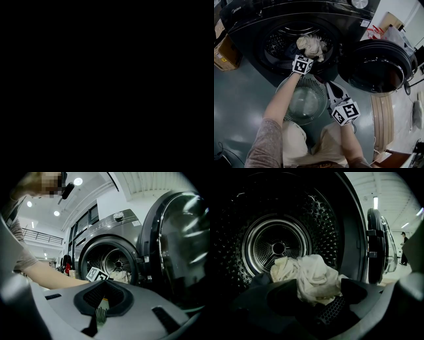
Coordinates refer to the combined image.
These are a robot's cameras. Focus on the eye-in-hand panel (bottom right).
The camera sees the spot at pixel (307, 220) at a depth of 347 mm.
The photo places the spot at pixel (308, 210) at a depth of 257 mm.
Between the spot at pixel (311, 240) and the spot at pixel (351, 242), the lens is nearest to the spot at pixel (351, 242).
